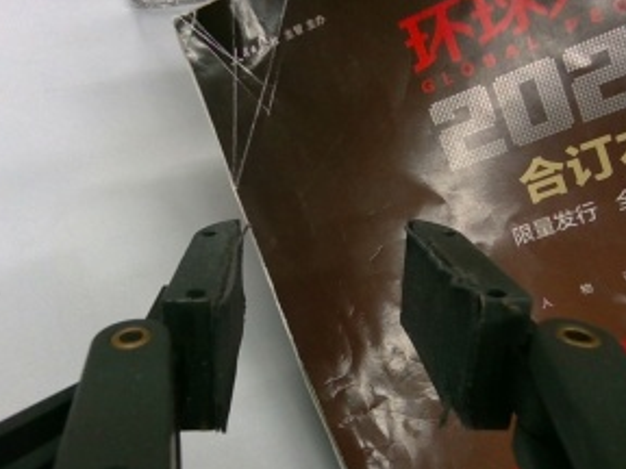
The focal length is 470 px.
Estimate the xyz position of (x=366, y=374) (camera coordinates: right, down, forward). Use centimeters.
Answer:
(1.7, 4.4, 15.1)

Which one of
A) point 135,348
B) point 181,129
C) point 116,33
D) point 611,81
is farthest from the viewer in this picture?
point 116,33

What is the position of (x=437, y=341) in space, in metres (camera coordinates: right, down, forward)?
(0.022, 0.019, 0.087)

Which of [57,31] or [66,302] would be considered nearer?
[66,302]

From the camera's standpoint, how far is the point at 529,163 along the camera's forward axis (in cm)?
15.0

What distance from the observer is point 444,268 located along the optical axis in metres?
0.085

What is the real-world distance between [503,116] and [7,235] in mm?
174

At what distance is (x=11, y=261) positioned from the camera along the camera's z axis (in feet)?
0.525

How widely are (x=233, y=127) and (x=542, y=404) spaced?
0.118 metres

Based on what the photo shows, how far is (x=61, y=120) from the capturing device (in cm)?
19.4

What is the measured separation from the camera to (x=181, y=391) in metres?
0.071

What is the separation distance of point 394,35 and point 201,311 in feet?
0.376

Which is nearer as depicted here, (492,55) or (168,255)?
(492,55)

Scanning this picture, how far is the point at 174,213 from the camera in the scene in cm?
18.6

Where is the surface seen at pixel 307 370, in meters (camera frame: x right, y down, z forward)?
(-0.002, 0.043, 0.152)

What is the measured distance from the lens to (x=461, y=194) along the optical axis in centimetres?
15.1

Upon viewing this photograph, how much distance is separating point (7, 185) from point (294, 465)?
0.146 m

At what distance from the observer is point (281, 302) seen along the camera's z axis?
0.154 metres

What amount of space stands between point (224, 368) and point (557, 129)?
4.94 inches

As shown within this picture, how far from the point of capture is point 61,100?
20.0 centimetres

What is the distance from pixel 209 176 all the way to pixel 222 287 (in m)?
0.131

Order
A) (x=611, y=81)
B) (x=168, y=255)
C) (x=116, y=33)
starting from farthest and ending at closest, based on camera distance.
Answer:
(x=116, y=33) → (x=168, y=255) → (x=611, y=81)
